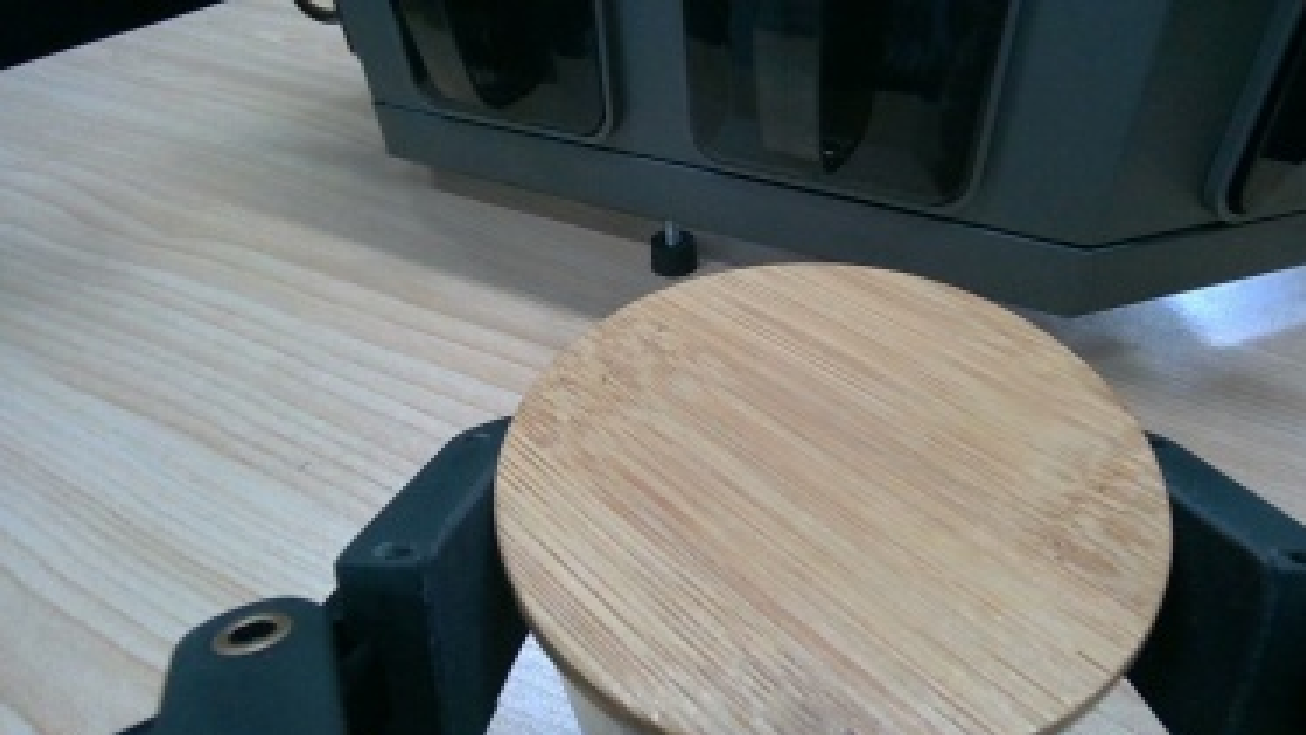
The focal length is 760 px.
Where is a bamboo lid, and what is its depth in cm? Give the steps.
Position in the image: (831, 491)
Opposite edges: (498, 528), (1167, 528)
Size in pixels = 1167 - 498 = 669 px
Physical size: about 5.3 cm
Distance from the camera = focal length * physical size / size in pixels = 760 * 5.3 / 669 = 6.0 cm
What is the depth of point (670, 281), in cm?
25.6
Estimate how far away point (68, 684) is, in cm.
15.5
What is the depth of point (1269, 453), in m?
0.194
